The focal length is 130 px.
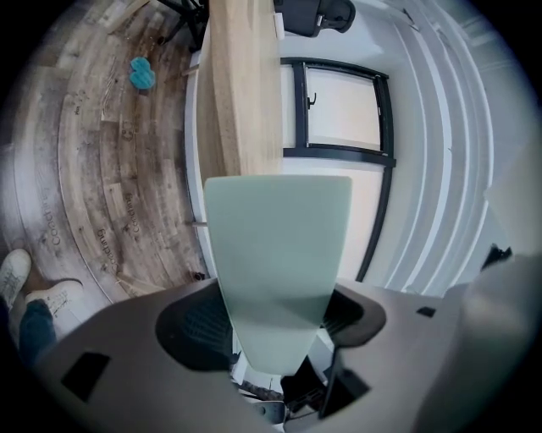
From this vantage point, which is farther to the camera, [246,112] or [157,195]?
[157,195]

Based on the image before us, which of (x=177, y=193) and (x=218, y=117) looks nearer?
(x=218, y=117)

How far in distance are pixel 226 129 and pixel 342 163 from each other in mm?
1252

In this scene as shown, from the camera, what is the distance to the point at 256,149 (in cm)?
13.0

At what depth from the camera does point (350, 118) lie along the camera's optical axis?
884 millimetres

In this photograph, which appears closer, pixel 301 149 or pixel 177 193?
pixel 177 193

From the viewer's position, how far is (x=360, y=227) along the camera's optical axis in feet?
3.933

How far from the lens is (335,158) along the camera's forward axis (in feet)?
3.112

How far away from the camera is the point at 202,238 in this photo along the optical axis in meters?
1.093

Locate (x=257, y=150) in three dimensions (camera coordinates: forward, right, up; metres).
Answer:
(0.139, -0.017, 0.076)

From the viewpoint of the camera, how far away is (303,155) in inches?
38.32

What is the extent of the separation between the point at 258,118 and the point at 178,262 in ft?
3.620

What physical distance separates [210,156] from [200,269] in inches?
51.24

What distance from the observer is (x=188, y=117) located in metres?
0.773

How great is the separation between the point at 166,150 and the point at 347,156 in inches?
54.54

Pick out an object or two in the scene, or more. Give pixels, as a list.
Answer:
- board (279,254)

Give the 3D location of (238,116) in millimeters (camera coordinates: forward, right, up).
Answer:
(77, -24, 72)

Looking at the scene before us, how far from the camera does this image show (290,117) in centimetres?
94.0
